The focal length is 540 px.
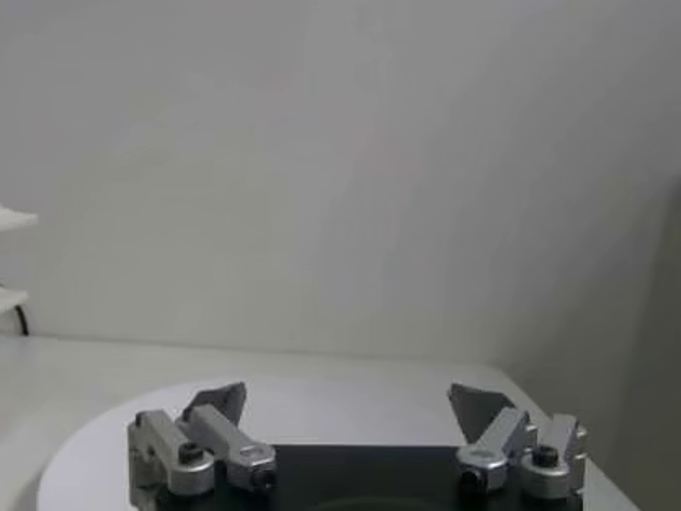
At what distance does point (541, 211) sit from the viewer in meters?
0.716

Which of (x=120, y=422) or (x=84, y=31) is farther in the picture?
(x=84, y=31)

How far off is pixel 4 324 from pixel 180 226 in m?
0.273

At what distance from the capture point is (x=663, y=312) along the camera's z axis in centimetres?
75.3

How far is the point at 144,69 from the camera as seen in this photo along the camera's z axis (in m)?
0.654

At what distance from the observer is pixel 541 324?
2.439 ft

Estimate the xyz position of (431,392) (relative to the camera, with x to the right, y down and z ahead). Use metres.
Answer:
(0.106, 0.160, 0.621)

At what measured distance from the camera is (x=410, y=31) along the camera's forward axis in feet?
2.179

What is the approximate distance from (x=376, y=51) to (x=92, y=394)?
51.1cm

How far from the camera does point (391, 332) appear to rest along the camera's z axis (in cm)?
72.9

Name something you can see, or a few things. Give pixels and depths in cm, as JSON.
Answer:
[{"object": "flat white plate", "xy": [98, 454], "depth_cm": 39.7}]

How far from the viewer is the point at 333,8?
2.145ft

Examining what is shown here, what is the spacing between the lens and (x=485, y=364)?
0.746 meters

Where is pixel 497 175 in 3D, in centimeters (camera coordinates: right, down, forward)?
(20.3, -10.3, 70.3)

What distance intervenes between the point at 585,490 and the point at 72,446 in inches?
16.19

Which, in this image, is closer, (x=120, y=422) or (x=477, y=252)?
(x=120, y=422)

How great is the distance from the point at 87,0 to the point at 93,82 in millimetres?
94

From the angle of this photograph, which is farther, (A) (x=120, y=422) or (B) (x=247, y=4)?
(B) (x=247, y=4)
